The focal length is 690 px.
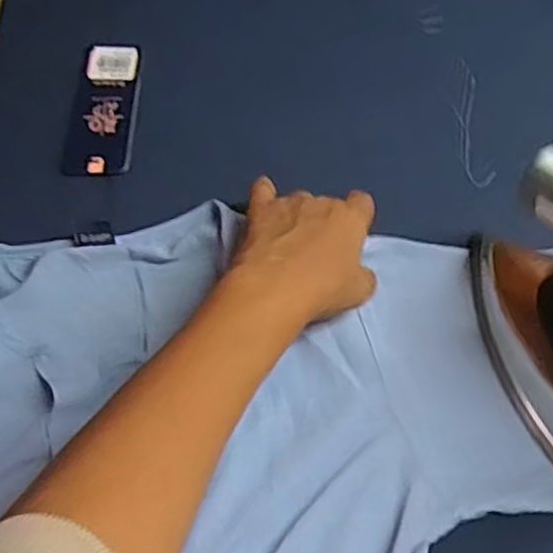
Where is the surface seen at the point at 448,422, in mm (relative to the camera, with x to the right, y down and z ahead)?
(108, 91, 426)

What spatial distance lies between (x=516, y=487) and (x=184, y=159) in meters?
0.345

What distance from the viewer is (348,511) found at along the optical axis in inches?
15.76

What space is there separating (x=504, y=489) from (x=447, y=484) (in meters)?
0.035

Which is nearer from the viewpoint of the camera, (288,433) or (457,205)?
(288,433)

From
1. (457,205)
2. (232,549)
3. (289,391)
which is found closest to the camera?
(232,549)

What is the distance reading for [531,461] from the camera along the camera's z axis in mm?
416

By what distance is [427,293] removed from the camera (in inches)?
18.17

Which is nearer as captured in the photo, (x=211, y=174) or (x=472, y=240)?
(x=472, y=240)

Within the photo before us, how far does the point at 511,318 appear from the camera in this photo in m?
0.433

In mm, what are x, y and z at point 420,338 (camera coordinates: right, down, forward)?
(95, 40, 449)

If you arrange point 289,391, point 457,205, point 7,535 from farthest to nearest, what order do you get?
point 457,205
point 289,391
point 7,535

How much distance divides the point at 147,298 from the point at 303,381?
0.118 meters

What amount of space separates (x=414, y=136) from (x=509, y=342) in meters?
0.185

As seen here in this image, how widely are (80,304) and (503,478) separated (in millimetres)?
289

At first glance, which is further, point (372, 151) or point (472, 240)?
point (372, 151)

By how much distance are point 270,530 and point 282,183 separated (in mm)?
254

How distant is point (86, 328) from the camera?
45.2 cm

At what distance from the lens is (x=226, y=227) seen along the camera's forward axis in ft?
1.495

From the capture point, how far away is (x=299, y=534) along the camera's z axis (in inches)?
15.56

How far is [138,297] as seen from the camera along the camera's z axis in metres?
0.463

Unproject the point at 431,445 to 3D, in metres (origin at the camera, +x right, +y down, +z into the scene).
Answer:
(0.095, 0.104, 0.418)

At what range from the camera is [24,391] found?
0.428 m
